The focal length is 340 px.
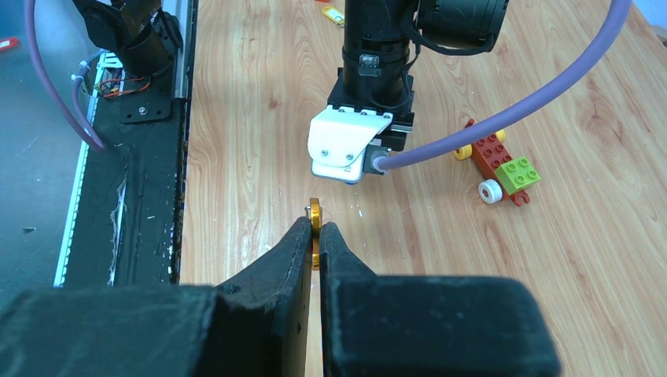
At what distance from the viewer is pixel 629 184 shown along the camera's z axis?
412 mm

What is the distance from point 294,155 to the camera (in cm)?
43.6

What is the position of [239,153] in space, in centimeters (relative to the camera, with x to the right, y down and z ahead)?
(-11.8, -4.3, 43.9)

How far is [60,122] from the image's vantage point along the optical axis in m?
0.46

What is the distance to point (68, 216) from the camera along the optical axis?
1.325 ft

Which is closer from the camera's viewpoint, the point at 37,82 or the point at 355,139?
the point at 355,139

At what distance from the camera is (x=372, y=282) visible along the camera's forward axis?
0.112ft

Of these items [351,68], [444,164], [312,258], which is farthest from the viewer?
[444,164]

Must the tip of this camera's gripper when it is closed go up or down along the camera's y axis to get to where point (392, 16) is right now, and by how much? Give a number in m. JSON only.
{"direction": "up", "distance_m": 0.146}

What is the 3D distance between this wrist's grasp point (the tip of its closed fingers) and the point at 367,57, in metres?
0.18

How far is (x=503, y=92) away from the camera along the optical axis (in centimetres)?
47.3

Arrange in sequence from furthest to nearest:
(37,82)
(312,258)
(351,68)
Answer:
(37,82)
(351,68)
(312,258)

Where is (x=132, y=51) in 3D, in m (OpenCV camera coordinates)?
(-0.256, -0.175, 0.433)

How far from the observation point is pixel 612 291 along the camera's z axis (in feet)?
1.19

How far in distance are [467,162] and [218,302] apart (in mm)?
436

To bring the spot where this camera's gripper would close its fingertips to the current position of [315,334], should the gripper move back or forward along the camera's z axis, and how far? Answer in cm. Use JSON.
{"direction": "back", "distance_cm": 9.9}

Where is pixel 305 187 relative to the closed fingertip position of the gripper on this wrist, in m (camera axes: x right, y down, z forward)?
(-0.024, -0.017, 0.268)

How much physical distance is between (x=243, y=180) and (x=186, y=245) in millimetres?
101

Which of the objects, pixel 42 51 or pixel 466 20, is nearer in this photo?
pixel 466 20

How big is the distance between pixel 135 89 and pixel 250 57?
0.551 ft

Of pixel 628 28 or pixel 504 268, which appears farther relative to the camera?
pixel 628 28

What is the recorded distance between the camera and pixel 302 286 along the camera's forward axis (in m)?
0.09

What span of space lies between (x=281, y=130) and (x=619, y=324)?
438mm

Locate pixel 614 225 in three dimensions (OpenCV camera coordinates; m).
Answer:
(0.333, 0.045, 0.391)

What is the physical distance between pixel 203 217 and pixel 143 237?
0.234 feet

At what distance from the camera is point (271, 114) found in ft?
1.52

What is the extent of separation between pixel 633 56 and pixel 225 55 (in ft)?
1.99
